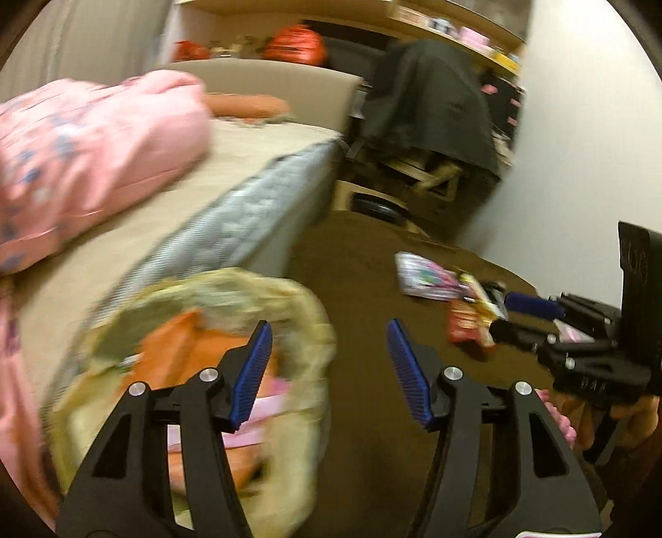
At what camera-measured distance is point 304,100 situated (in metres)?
1.10

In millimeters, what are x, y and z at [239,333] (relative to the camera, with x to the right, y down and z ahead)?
(-77, 60, 206)

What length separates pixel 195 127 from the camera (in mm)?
359

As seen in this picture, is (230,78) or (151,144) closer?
(151,144)

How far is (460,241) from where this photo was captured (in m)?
1.55

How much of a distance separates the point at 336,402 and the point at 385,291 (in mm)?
146

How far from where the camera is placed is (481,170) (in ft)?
3.03

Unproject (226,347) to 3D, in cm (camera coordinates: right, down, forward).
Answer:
(-8.2, 6.8, 18.6)

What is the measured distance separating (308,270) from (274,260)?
0.914 ft

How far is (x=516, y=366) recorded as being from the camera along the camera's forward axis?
0.809 feet

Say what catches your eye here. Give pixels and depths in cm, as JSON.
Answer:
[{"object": "red wrapper", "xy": [466, 327], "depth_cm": 25.0}]

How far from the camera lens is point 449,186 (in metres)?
1.07

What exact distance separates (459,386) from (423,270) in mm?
249

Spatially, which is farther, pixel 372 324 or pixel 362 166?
pixel 362 166

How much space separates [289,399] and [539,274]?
40.42 inches

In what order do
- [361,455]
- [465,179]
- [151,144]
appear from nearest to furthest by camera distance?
1. [361,455]
2. [151,144]
3. [465,179]

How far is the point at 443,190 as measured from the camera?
111.3 cm

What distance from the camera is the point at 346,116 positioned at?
1118mm
